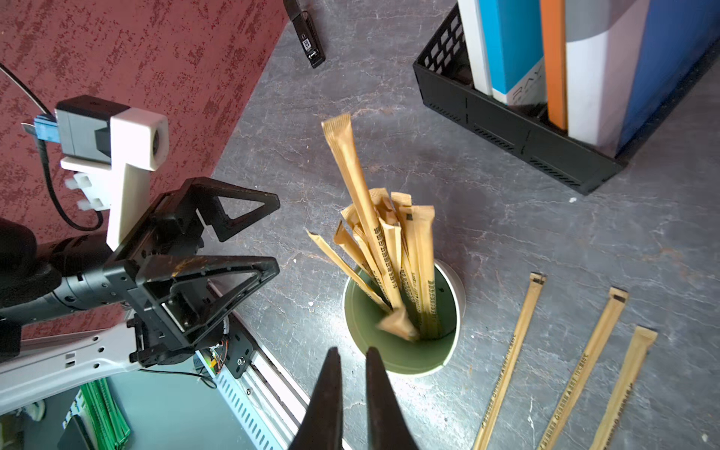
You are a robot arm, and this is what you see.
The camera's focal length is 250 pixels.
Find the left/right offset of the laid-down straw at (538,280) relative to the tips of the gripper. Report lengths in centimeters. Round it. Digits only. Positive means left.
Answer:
-22
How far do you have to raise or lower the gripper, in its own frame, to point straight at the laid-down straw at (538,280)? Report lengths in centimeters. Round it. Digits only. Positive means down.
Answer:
11
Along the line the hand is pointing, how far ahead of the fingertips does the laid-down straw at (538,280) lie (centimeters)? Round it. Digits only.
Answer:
18
